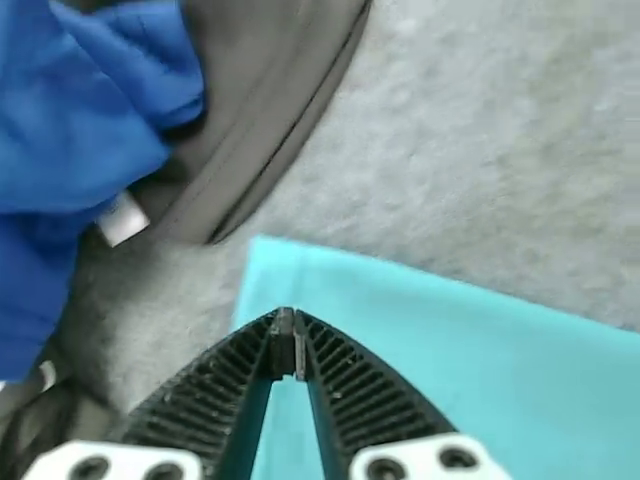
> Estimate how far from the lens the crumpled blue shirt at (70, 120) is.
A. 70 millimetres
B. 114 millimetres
B. 114 millimetres
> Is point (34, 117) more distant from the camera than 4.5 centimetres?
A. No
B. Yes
B. Yes
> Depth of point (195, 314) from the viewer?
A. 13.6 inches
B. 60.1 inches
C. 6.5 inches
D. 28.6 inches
C. 6.5 inches
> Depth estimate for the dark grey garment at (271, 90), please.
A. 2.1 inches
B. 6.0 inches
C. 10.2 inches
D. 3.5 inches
B. 6.0 inches
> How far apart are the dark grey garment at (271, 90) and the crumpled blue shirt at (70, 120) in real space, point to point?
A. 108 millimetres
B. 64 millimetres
B. 64 millimetres
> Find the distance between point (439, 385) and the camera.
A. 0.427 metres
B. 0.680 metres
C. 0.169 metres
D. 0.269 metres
C. 0.169 metres
